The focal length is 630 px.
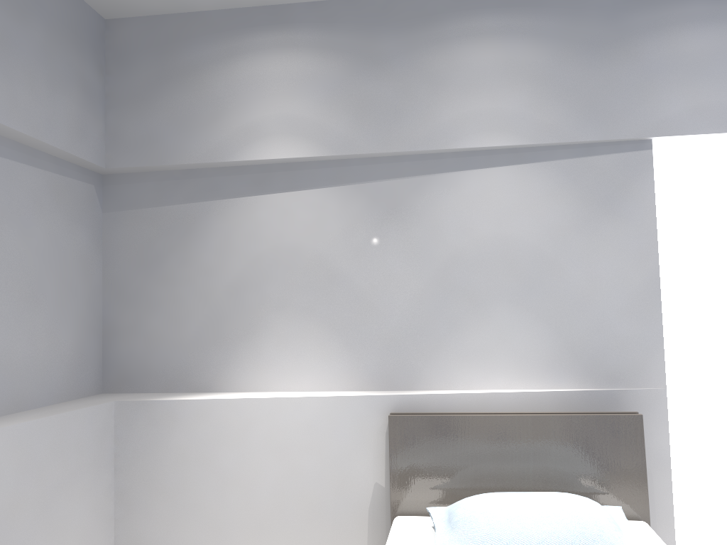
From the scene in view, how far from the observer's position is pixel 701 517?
3.73 metres

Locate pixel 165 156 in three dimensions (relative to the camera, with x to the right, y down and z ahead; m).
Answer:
(-0.96, -0.56, 3.04)

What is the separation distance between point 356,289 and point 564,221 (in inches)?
39.1

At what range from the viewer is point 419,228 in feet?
9.63

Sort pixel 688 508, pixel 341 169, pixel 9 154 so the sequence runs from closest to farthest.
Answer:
1. pixel 9 154
2. pixel 341 169
3. pixel 688 508

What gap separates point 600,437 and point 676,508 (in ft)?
6.13

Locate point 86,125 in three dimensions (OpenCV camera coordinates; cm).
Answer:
(-128, -68, 292)

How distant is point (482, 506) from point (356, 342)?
3.25 ft

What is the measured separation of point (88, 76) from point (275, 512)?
85.5 inches

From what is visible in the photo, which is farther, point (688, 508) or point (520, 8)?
point (688, 508)

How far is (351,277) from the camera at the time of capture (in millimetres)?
2968

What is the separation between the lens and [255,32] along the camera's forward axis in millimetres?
3022

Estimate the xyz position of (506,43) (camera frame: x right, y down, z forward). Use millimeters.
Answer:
(653, -1046, 2876)

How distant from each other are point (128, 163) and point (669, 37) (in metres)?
2.56

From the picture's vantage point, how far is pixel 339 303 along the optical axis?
2969 millimetres

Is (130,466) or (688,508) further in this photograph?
(688,508)

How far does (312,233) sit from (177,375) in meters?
0.96

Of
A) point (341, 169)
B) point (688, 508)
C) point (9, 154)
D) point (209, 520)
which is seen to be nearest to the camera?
point (9, 154)

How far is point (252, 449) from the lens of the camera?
9.10ft

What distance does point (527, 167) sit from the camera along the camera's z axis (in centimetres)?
288

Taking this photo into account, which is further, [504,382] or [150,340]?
[150,340]

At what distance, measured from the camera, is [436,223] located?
2924 mm

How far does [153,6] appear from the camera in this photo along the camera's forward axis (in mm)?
3008
